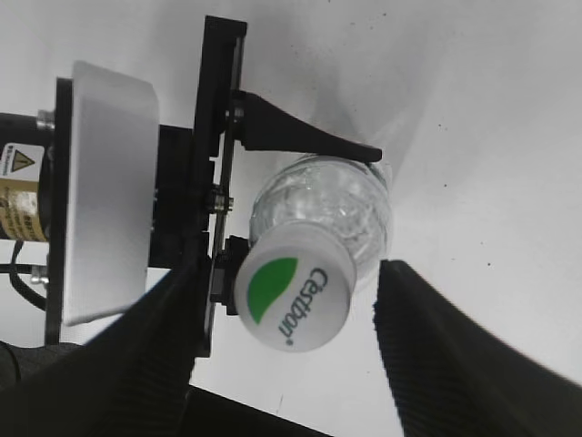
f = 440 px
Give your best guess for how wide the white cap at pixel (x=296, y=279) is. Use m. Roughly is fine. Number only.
0.03

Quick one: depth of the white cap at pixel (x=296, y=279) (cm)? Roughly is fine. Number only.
12

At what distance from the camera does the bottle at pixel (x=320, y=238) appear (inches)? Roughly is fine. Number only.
5

